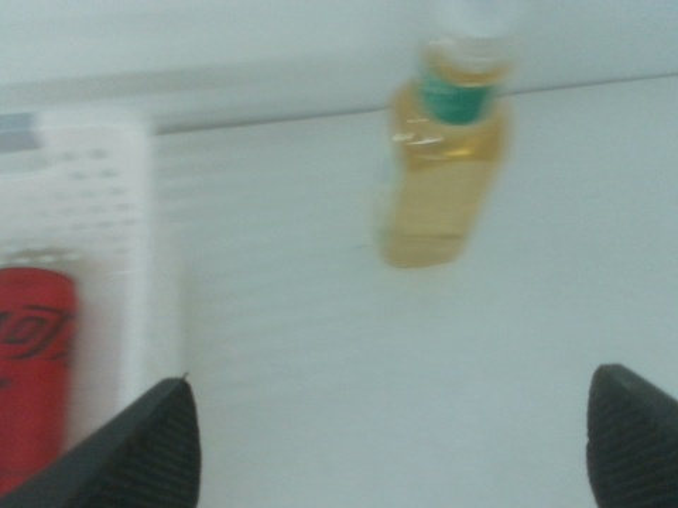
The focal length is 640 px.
Prompt: Where along the depth axis is the yellow bottle at (437, 184), counting from the camera? Reply in plain English.
Response: Seen from the camera, the yellow bottle at (437, 184) lies at a depth of 33.7 centimetres.

Prompt: From where this photo was taken, how far away is the dustbin at (133, 184)? Reply in plain English.
Response: Along the camera's viewing axis, the dustbin at (133, 184) is 34.7 centimetres out.

Prompt: Next: the surface at (78, 481) or the surface at (120, 182), which is closer to the camera? Reply in plain English.
Response: In this photo, of the surface at (78, 481) and the surface at (120, 182), the one closer to the camera is the surface at (78, 481).

Prompt: Say the depth of the can at (17, 374). Reply in plain English.
Response: Looking through the camera, the can at (17, 374) is about 33.7 centimetres away.

Prompt: Checking: how far is the surface at (222, 260) from my camera right now? Reply in plain English.
Response: Looking through the camera, the surface at (222, 260) is about 44.5 centimetres away.

Prompt: How far is the surface at (489, 268) from where the picture was taken? Reply in plain English.
Response: The surface at (489, 268) appears at a camera distance of 44.2 centimetres.

Prompt: I'd like the distance from the camera to the surface at (180, 295). Reply in plain English.
Response: The distance between the lens and the surface at (180, 295) is 42.8 centimetres.

